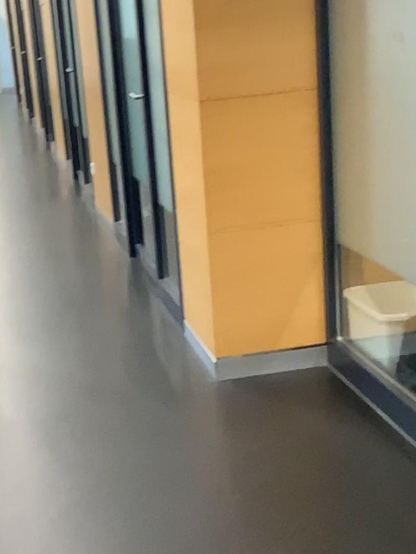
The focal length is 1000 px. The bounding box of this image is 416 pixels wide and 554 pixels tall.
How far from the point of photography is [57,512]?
2951 millimetres

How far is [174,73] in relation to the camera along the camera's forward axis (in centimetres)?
364

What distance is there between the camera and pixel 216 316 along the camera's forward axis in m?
3.91

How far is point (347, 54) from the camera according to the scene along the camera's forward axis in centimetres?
372

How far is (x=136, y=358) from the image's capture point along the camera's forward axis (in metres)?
4.26

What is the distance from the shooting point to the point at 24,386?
4.00 metres

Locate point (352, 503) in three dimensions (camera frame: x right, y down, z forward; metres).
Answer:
(0.41, 0.65, 2.91)

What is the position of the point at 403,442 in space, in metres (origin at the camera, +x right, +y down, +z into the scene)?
(0.63, 0.53, 3.27)

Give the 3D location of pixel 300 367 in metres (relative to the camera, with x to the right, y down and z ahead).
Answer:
(0.36, 0.36, 3.99)

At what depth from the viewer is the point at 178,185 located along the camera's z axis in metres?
3.79

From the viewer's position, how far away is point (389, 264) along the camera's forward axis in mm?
3865

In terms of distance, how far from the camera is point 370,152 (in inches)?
150
